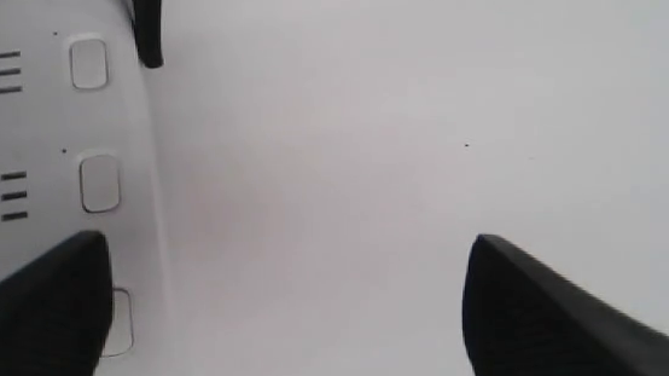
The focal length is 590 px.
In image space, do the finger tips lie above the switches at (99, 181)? No.
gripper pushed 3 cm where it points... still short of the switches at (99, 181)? yes
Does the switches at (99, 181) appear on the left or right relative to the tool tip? Left for the switches at (99, 181).
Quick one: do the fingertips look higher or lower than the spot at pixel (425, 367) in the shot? In the shot, the fingertips appear higher than the spot at pixel (425, 367).
